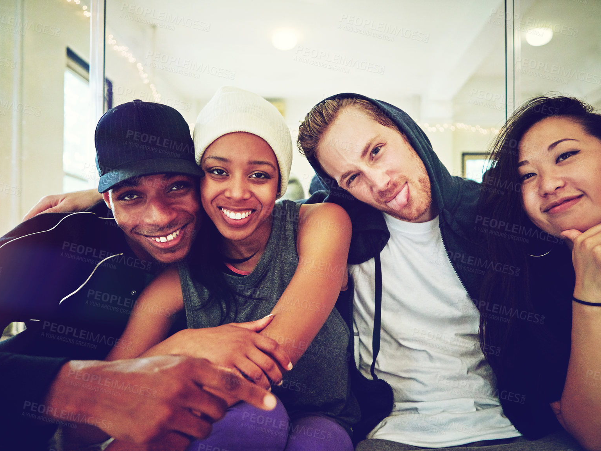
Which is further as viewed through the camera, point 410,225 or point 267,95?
point 267,95

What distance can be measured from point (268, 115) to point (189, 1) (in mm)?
2697

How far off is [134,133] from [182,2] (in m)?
2.75

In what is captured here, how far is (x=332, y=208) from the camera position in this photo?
1.12 meters

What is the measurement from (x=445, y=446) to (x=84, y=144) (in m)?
3.46

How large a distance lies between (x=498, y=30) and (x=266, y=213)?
3082 mm

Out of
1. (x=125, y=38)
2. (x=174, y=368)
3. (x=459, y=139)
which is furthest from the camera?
(x=459, y=139)

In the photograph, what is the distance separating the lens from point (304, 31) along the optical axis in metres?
3.56

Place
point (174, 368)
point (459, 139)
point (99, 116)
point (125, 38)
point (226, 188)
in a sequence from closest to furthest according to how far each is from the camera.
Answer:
point (174, 368) < point (226, 188) < point (99, 116) < point (125, 38) < point (459, 139)

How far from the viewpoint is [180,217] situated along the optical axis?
3.60ft

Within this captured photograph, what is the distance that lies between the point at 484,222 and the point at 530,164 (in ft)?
0.66

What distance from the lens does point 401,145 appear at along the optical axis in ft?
3.86

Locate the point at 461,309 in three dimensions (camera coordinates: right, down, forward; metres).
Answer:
(0.50, 0.26, 1.15)

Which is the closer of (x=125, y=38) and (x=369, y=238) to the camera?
(x=369, y=238)

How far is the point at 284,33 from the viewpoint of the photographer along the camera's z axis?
3.57 m

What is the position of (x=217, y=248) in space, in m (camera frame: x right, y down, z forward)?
(-0.26, 0.07, 1.18)

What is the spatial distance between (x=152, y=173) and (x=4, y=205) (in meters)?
2.08

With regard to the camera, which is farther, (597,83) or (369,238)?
(597,83)

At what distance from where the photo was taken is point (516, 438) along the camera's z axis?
1017mm

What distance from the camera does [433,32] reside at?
354 cm

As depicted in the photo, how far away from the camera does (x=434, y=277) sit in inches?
46.0

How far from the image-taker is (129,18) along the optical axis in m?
3.23

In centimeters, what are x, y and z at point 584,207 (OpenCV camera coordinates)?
(72, -5, 94)
